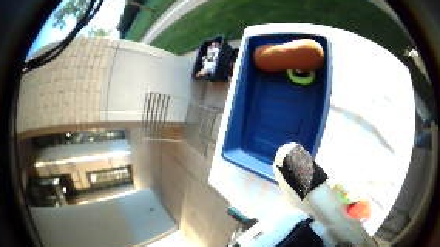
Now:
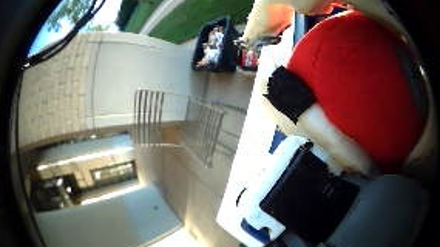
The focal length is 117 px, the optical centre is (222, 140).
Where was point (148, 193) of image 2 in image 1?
[145, 196]
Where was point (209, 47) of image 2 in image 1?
[207, 59]
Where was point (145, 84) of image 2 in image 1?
[154, 88]
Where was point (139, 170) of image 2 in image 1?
[136, 175]
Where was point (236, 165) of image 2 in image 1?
[222, 132]
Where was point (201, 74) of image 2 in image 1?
[200, 82]
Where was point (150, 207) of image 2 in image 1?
[146, 209]
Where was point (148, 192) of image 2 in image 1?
[145, 195]
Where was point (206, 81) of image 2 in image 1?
[204, 87]
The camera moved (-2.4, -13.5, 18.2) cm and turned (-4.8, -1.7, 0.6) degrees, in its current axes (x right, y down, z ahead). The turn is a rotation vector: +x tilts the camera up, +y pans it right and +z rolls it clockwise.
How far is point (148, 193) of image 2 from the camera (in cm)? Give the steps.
Match in image 1: (145, 196)
Lens distortion: too large to triangulate
Depth ≈ 319.9 cm
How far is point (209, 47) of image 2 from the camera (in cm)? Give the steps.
Match in image 1: (207, 59)
Lens distortion: too large to triangulate
Depth ≈ 95.0 cm
